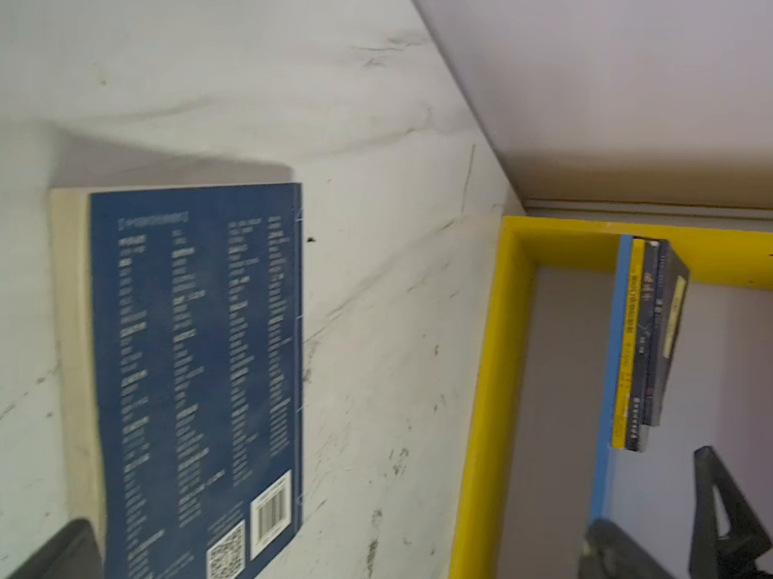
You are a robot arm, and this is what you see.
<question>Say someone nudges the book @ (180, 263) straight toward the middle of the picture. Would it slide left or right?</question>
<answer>right</answer>
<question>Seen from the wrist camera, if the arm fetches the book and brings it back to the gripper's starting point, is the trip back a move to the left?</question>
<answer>no</answer>
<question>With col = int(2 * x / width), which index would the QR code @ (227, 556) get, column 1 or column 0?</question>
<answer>column 0</answer>
